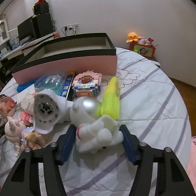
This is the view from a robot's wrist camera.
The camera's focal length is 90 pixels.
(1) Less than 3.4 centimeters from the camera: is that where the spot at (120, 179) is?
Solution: No
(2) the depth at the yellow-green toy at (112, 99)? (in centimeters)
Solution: 11 centimeters
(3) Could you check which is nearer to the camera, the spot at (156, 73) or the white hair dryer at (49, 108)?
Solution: The white hair dryer at (49, 108)
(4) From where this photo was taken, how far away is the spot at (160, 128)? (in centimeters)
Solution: 11 centimeters
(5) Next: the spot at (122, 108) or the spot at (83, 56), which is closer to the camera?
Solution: The spot at (122, 108)
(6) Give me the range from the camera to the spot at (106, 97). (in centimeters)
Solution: 11 centimeters
